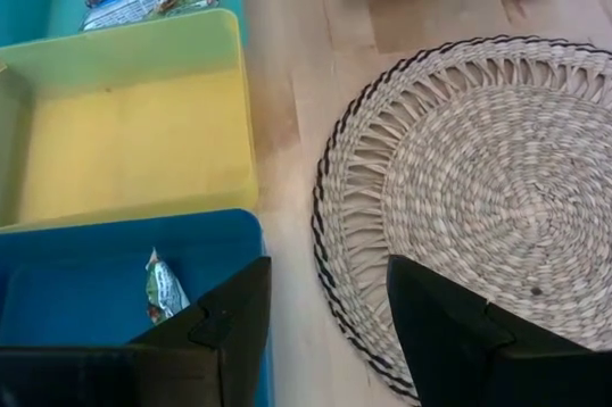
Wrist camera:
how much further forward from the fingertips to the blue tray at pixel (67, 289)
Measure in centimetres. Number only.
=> 18.7
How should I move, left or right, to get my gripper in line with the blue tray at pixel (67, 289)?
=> left
